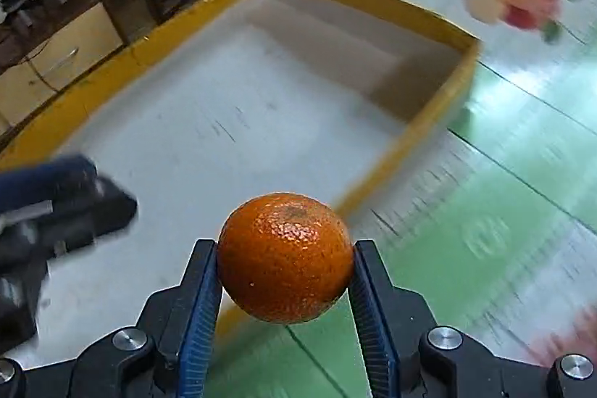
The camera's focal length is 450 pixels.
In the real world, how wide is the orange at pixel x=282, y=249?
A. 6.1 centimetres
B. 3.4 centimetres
B.
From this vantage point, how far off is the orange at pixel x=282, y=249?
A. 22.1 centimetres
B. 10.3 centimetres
B.
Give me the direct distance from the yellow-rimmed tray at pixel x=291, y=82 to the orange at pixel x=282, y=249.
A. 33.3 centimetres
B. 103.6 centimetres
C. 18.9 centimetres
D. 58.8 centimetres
C.
